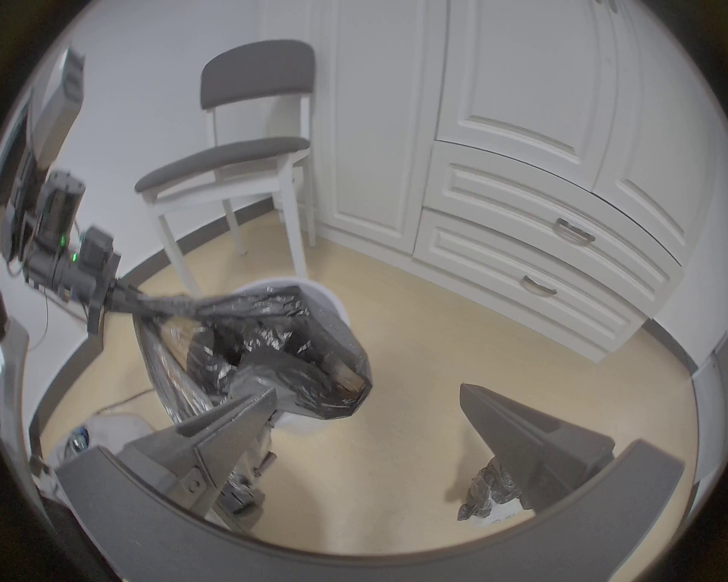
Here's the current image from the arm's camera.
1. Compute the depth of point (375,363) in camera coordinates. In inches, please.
18.4 in
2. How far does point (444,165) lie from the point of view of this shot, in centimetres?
42.7 cm
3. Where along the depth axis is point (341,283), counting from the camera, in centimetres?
67.3 cm
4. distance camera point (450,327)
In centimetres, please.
54.8 cm
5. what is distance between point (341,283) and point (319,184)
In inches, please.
16.0 in
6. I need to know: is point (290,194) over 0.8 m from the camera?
No
